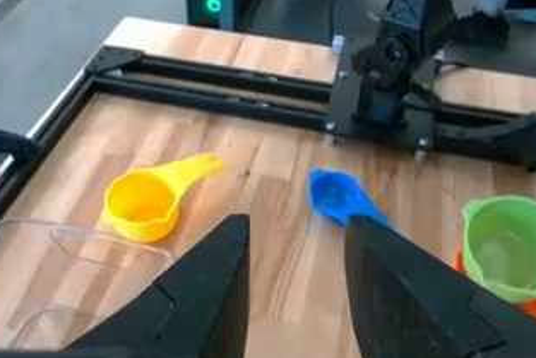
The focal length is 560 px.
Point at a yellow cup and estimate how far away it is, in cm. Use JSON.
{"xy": [144, 192], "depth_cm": 56.2}
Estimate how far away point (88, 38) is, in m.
2.48
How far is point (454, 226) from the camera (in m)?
0.57
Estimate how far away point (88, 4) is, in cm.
272.4
